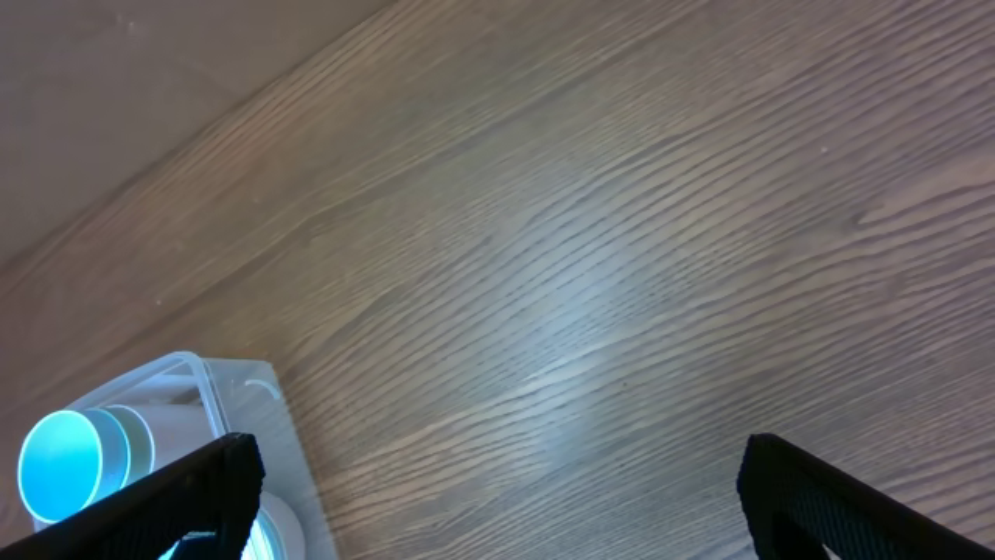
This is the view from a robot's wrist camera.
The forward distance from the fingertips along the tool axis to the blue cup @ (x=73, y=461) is 20.0cm.
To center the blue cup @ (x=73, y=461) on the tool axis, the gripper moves 30.5cm to the left and 20.0cm down.
